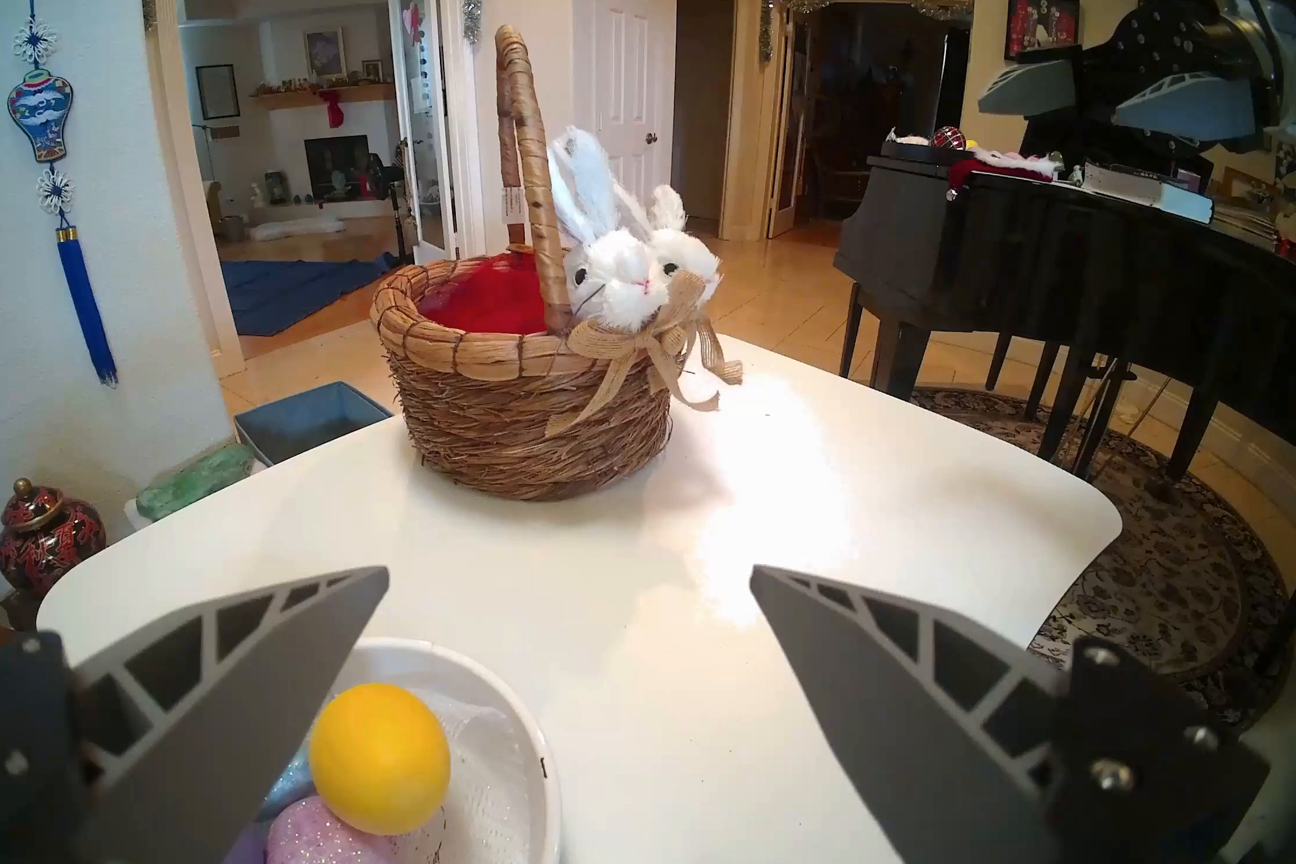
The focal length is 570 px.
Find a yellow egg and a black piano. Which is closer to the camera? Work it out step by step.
Yellow egg: at (378, 750), depth ≈ 15.0 cm
Black piano: at (1022, 243), depth ≈ 96.0 cm
Compare the depths: 15.0 < 96.0
Answer: yellow egg
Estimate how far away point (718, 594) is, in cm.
30.7
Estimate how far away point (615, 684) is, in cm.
25.8
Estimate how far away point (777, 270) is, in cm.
417.5
